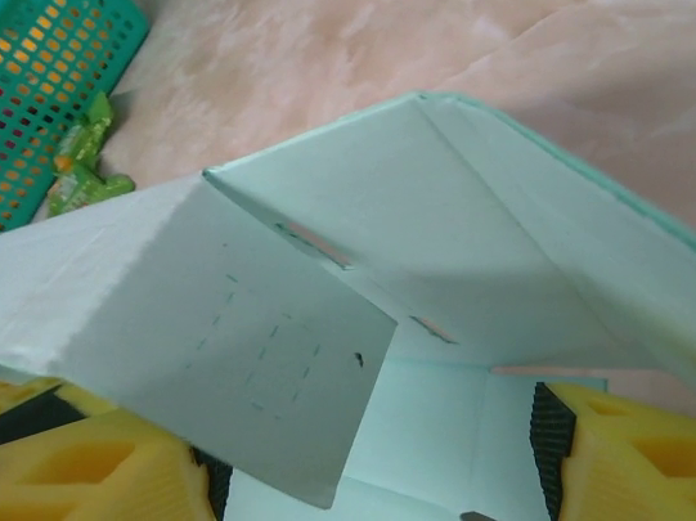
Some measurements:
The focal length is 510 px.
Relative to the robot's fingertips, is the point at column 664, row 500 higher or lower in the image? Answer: lower
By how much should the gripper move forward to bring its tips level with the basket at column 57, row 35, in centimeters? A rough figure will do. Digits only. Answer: 35
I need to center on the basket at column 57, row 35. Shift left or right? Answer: left
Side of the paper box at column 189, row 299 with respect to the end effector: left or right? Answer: left
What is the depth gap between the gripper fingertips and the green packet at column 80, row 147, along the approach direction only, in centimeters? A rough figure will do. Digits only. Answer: 32
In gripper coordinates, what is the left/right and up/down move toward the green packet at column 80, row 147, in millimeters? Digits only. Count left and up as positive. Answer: (239, -50)
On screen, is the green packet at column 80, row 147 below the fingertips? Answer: no
